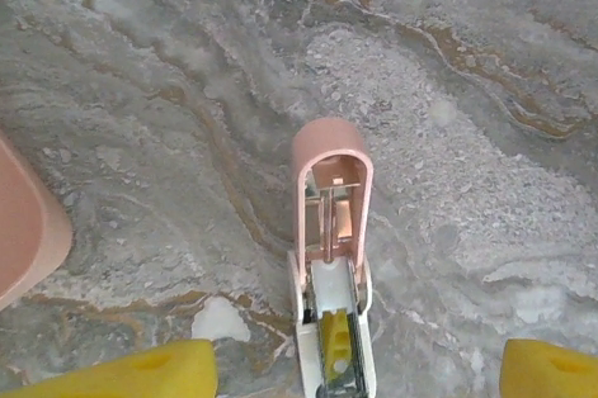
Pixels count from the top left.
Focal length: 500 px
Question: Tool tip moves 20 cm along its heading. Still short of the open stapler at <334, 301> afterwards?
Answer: nope

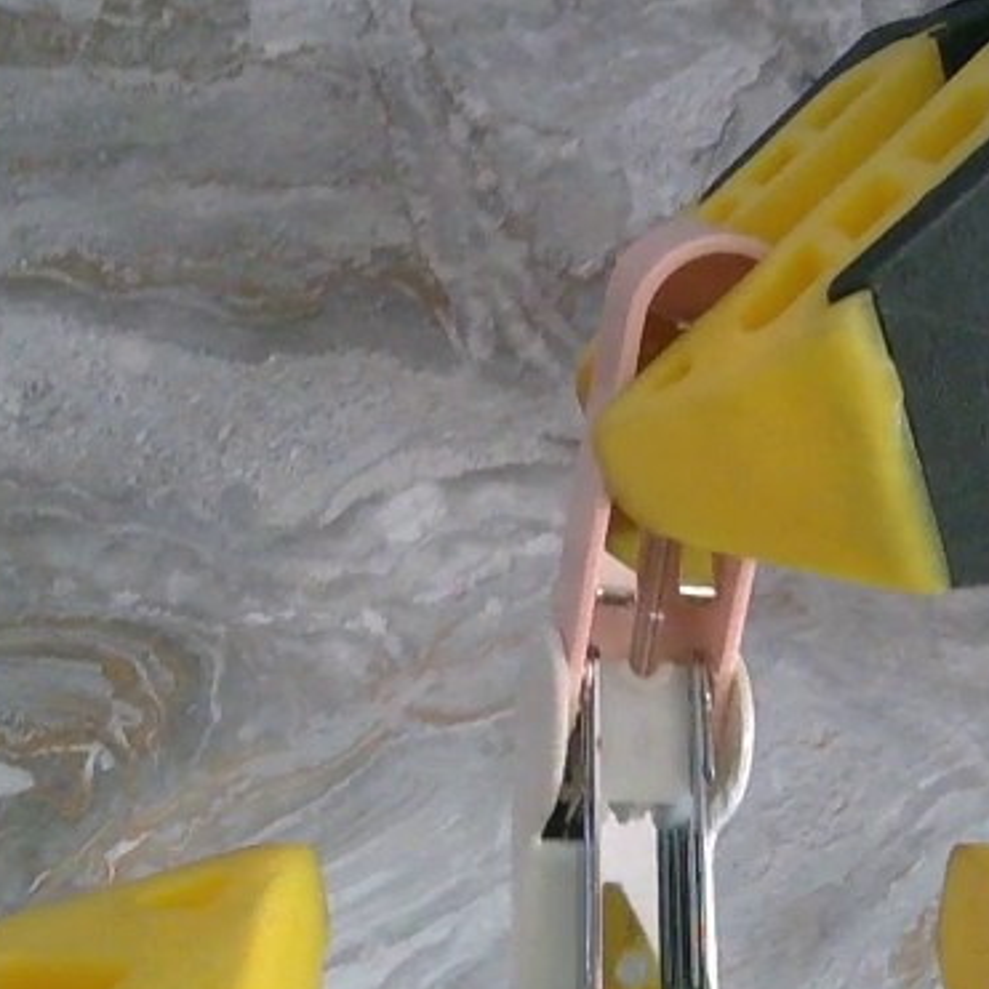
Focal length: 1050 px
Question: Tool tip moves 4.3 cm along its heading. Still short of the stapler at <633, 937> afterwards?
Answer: nope

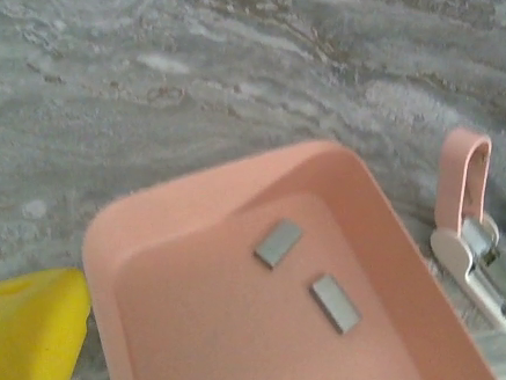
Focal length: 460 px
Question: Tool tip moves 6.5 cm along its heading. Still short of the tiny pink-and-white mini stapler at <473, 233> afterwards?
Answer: yep

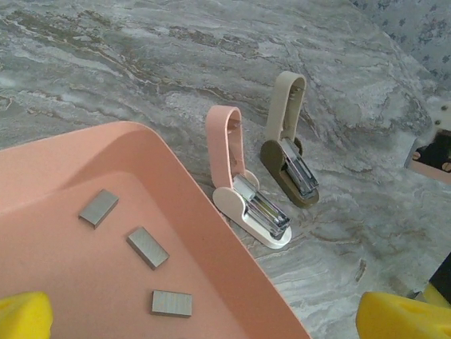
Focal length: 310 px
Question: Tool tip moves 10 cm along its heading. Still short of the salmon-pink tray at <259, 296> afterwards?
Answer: nope

